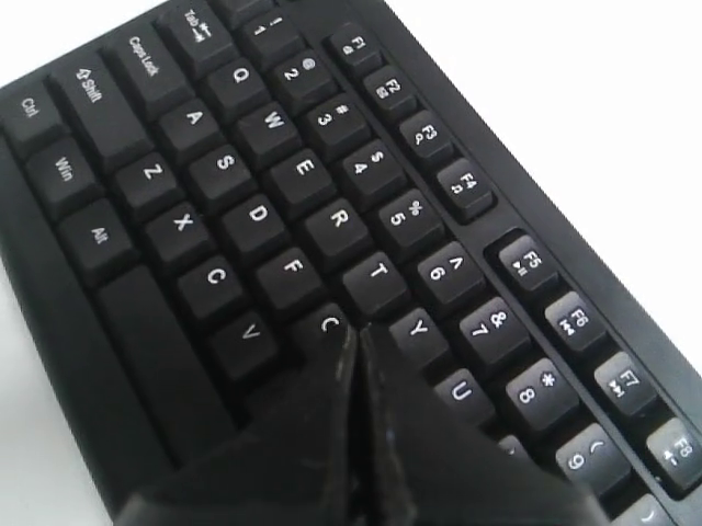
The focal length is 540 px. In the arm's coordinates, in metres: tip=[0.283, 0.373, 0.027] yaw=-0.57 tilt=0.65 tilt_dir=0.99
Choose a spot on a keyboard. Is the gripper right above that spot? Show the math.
Keyboard: pixel (239, 180)
Going straight down, the gripper lands at: (354, 393)
Gap right in the picture ≈ -0.033 m
Gap up in the picture ≈ 0.059 m
Picture right, in the arm's axes = (cos(yaw), sin(yaw)) = (cos(-0.57), sin(-0.57)) = (0.842, -0.540)
Picture up, in the arm's axes = (-sin(yaw), cos(yaw)) = (0.540, 0.842)
Move = gap right × picture right + gap up × picture up = -0.033 × (0.842, -0.540) + 0.059 × (0.540, 0.842) = (0.004, 0.067) m
Goal = tip + move = (0.283, 0.373) + (0.004, 0.067) = (0.287, 0.440) m
Length of the move = √(0.004² + 0.067²) = 0.067 m
Lined up (within 0.02 m)? 0.067 ≥ 0.02, so no
